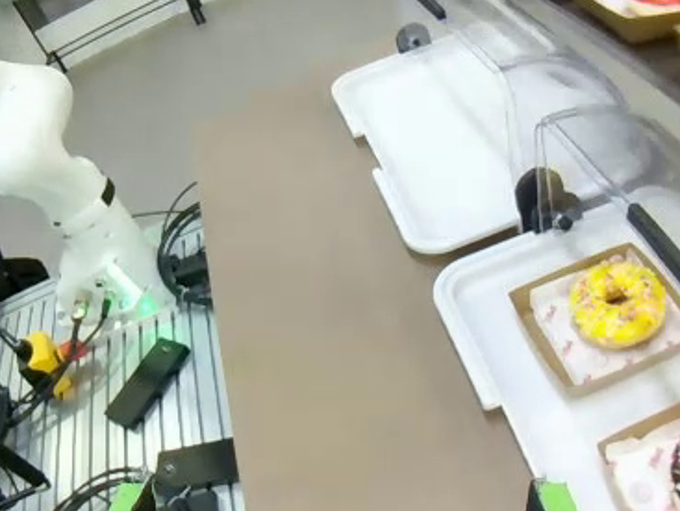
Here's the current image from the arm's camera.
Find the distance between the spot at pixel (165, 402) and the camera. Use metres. 0.914 metres
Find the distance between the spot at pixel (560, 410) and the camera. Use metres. 0.557 metres
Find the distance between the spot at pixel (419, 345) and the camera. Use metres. 0.670 metres
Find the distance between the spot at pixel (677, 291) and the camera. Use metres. 0.586 metres
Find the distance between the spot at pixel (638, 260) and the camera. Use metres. 0.616 metres
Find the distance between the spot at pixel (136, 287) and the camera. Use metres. 1.051 metres
